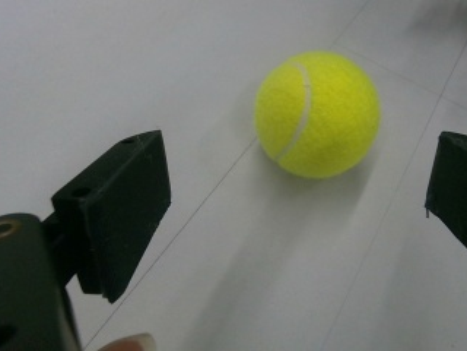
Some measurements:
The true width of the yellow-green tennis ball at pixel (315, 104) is 62mm.
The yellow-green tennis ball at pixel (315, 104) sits 143mm from the camera.
